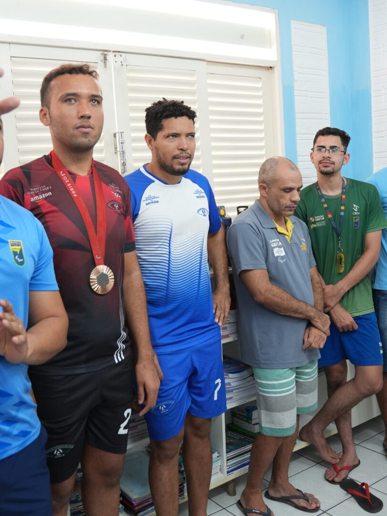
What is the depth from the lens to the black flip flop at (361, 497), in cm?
248.4
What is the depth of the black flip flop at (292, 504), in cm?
248.5
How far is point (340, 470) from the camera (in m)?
2.653
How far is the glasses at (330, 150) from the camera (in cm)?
258.3
